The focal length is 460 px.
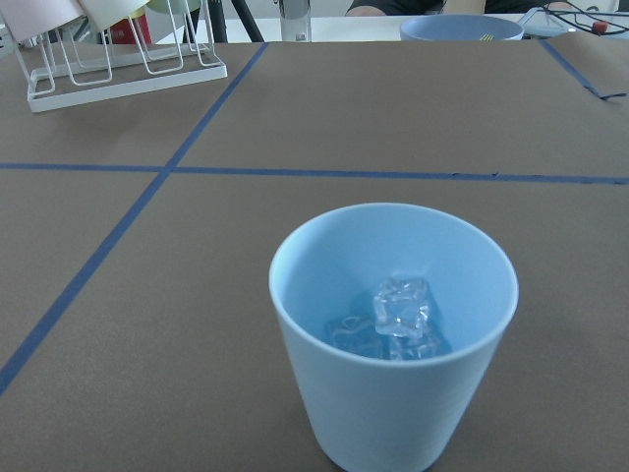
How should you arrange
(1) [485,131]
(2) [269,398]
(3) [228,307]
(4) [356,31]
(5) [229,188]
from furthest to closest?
(4) [356,31] → (1) [485,131] → (5) [229,188] → (3) [228,307] → (2) [269,398]

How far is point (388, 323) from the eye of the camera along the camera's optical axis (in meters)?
0.181

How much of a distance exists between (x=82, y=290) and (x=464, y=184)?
0.276 meters

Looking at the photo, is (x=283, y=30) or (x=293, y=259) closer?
(x=293, y=259)

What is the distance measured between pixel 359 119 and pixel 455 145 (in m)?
0.103

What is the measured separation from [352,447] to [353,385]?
43 mm

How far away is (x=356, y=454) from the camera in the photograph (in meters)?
0.160

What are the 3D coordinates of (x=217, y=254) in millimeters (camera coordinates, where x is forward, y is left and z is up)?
(296, 63, -10)

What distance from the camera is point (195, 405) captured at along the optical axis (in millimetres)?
208

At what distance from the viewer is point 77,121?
0.486 m

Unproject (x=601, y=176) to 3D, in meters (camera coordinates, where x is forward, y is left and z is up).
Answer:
(0.352, -0.221, 0.048)

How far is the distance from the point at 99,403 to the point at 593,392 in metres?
0.225

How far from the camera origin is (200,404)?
0.684 feet

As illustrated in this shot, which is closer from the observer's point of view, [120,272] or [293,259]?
[293,259]

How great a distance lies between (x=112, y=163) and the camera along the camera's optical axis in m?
0.404

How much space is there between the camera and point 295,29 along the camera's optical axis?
1023 mm

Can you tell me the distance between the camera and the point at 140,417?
205 mm

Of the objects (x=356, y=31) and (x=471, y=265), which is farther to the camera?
(x=356, y=31)

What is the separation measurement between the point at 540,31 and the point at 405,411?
1.079 meters

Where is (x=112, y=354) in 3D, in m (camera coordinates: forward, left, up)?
(0.234, 0.104, -0.059)

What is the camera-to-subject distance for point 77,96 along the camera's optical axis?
1.704 ft

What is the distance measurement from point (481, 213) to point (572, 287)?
8.1cm

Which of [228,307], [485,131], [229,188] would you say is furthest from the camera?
[485,131]
